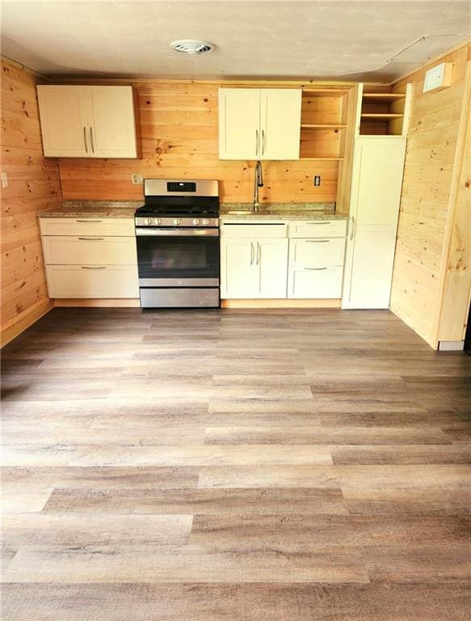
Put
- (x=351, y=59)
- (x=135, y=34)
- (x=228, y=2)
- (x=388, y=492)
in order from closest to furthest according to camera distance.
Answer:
(x=388, y=492) → (x=228, y=2) → (x=135, y=34) → (x=351, y=59)

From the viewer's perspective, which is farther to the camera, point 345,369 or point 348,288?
point 348,288

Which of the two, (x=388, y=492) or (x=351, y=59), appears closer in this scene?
(x=388, y=492)

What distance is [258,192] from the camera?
177 inches

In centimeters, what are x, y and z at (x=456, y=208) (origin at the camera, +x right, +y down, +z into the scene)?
(157, -73, 298)

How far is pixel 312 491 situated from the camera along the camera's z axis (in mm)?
1801

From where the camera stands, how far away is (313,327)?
3729 mm

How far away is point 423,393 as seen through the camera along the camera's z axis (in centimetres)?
262

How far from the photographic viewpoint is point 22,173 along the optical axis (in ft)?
11.9

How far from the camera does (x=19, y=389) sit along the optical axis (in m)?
2.65

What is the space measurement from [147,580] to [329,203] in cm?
400

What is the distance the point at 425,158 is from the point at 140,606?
356 cm

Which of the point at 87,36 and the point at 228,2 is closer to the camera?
the point at 228,2

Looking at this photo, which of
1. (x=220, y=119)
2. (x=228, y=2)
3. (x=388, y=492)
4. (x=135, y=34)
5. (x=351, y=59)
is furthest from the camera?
(x=220, y=119)

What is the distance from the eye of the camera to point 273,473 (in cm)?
191

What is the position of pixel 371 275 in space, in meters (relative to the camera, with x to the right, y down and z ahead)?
(1.34, -0.35, 4.13)

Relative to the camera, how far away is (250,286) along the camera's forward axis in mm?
4180

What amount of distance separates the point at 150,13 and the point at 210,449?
2449mm

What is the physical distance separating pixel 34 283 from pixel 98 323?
2.36 ft

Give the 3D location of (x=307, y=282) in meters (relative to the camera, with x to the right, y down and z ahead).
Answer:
(0.72, -0.28, 4.18)

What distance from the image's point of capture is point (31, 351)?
10.6ft

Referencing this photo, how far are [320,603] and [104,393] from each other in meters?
1.73

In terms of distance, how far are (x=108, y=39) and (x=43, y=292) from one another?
2.30m
